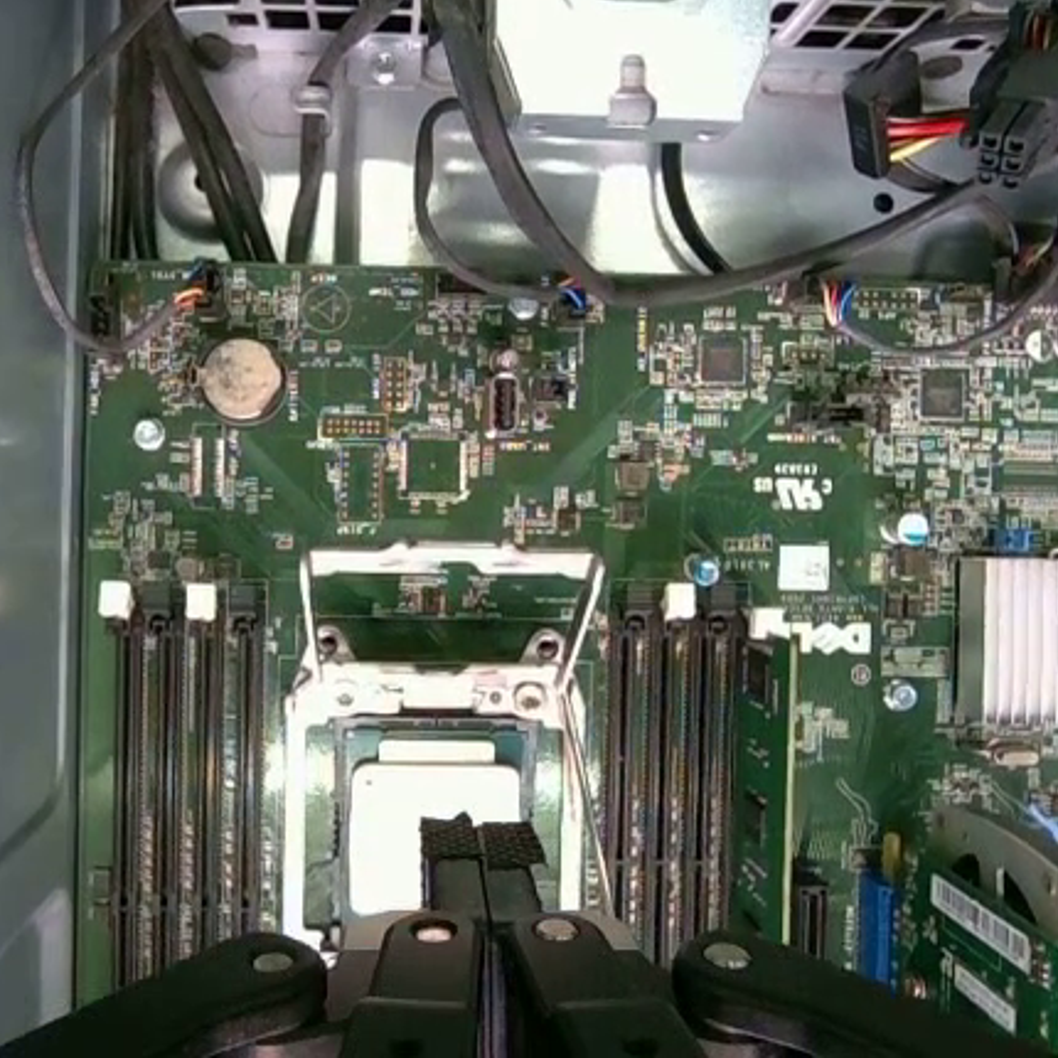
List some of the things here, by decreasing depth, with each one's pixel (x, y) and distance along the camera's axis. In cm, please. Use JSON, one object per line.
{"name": "black cable", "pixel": [670, 156], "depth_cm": 25.7}
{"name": "black RAM slot", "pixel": [670, 660], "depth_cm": 24.7}
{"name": "black RAM slot", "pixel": [712, 665], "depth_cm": 24.6}
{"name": "black RAM slot", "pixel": [810, 914], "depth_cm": 24.6}
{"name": "black RAM slot", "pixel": [171, 692], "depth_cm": 24.4}
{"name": "black RAM slot", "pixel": [131, 914], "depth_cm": 24.4}
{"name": "black RAM slot", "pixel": [207, 640], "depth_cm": 24.3}
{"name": "black RAM slot", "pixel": [244, 606], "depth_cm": 23.7}
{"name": "black power connector", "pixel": [889, 87], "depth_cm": 21.0}
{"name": "black cable", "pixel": [424, 156], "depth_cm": 21.0}

